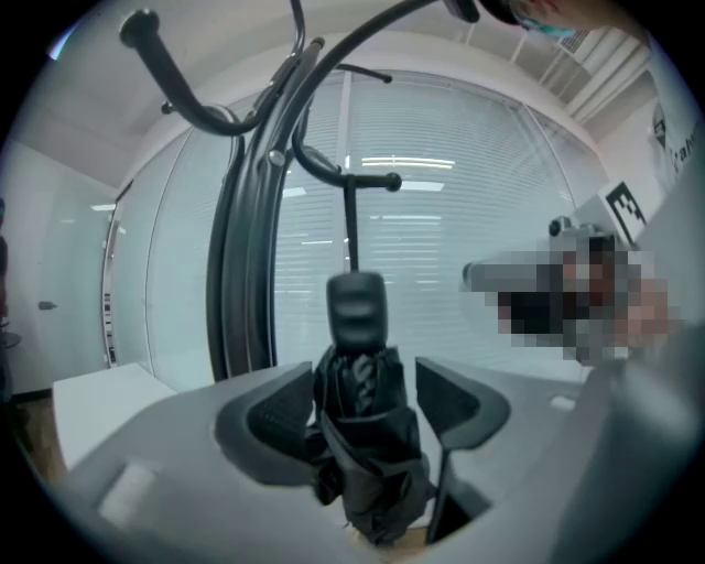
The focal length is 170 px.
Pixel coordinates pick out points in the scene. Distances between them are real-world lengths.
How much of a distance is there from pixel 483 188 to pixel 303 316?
79.6cm

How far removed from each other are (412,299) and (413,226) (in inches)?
9.08

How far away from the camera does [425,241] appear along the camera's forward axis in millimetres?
497

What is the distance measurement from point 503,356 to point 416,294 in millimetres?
428

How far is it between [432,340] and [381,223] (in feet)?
1.324

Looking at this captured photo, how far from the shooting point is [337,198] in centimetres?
51.0

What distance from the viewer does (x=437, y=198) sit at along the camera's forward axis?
0.504 m

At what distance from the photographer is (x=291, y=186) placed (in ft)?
1.716

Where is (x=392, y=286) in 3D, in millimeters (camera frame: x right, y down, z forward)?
(109, 19, 490)

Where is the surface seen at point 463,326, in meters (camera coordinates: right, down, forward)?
(0.347, 0.149, 0.475)

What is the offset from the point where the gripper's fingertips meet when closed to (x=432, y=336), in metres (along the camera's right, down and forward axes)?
(0.228, 0.120, 0.367)

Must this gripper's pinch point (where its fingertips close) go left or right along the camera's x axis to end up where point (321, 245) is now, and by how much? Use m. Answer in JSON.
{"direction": "left", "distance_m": 0.117}

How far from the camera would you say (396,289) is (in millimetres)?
489

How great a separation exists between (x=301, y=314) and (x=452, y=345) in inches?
19.33

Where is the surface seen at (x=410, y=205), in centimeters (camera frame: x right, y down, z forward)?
(17.8, -24.9, 50.6)

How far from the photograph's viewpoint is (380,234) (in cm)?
50.3

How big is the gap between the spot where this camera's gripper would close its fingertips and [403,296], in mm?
400

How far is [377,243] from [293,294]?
0.303 m

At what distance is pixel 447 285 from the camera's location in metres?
0.484

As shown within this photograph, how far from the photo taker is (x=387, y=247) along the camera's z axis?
0.499m

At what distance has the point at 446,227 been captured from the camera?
19.56 inches

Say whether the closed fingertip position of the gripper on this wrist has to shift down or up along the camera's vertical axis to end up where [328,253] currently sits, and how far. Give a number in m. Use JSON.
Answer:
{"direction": "up", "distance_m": 0.136}
